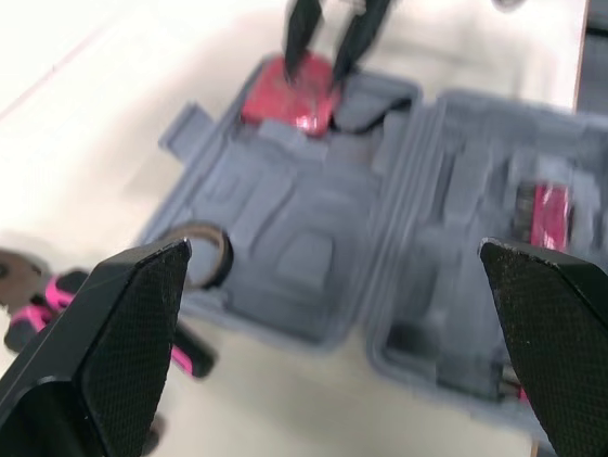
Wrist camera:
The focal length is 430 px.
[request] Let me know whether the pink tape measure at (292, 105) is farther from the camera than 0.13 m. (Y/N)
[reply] Y
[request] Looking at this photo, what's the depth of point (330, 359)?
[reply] 0.20 m
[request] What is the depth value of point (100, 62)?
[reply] 0.36 m
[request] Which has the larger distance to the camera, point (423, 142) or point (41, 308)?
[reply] point (423, 142)
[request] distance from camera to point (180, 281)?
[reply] 0.09 m
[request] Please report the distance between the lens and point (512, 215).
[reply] 0.24 m
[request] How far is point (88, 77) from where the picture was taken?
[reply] 0.35 m
